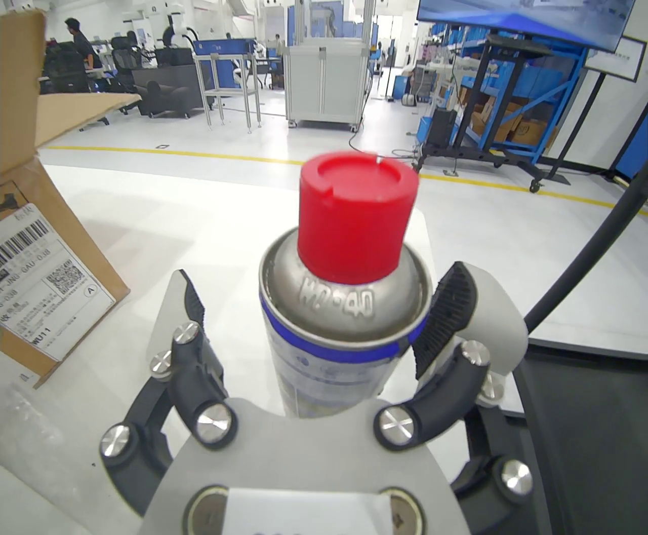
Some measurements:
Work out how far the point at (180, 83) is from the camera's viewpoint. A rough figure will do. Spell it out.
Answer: Three hundred twenty-six centimetres.
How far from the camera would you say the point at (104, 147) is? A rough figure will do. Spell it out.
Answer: Two hundred fifty-five centimetres.
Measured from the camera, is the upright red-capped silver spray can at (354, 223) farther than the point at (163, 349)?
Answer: No.
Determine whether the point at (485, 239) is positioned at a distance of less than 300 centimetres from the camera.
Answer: Yes.
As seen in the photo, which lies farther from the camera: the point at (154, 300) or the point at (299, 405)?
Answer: The point at (154, 300).
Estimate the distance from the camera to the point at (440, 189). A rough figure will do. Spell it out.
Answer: One hundred eighty centimetres.
